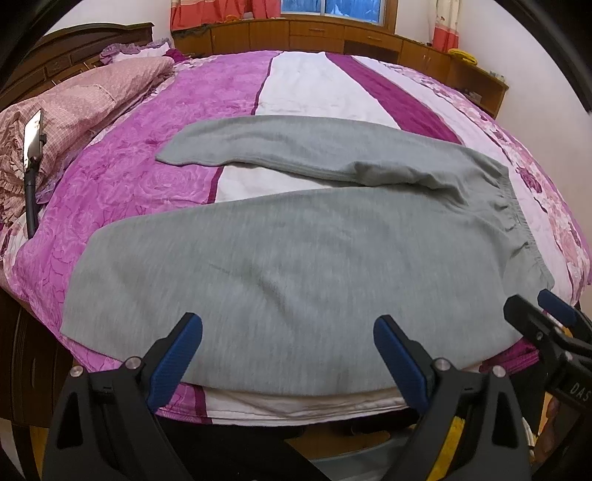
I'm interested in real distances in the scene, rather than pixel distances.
1. What's the length of the vector from the point at 294,230 to the point at 360,70? No need to be exact.
Straight line: 935 millimetres.
2. is the point at 294,230 closer than 80 millimetres to the camera
Answer yes or no.
no
3. Depth-wise, the point at 311,334 or the point at 360,70: which comes first?
That's the point at 311,334.
4. The point at 304,344 — depth? No need to be exact.
Somewhere near 149 millimetres.
5. What's the spatial distance between the point at 304,344 and the point at 311,334? No need to be exact.
Straight line: 9 millimetres.
6. Find the depth of the point at 210,253. No need to be exact.
Roughly 186 millimetres from the viewpoint.
7. Depth to the point at 238,154, please. No need to be exact.
Estimated at 272 millimetres.
